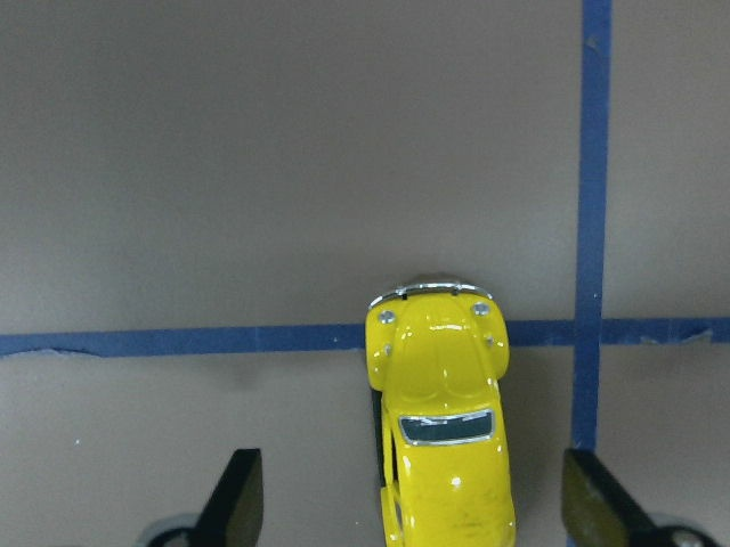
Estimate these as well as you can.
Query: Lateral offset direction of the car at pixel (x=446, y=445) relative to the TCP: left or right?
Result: right
